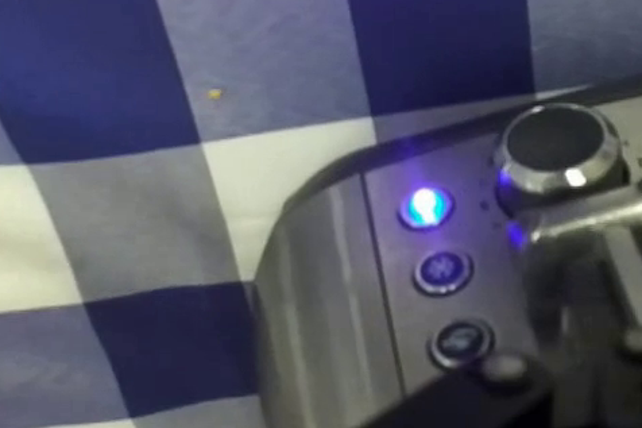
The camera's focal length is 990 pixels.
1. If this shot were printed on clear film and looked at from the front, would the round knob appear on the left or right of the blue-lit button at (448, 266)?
right
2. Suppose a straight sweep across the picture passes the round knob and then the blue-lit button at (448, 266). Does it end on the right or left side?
left
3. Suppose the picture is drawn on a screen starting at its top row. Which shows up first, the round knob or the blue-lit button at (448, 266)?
the round knob
